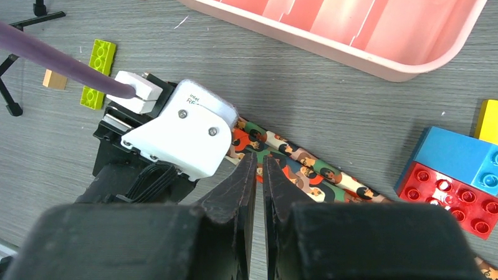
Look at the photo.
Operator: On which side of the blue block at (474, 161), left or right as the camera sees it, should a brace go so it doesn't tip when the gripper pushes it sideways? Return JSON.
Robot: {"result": "right"}
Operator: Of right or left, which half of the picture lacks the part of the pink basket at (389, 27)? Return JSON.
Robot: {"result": "left"}
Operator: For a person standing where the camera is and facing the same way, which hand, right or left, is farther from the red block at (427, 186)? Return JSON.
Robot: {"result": "left"}
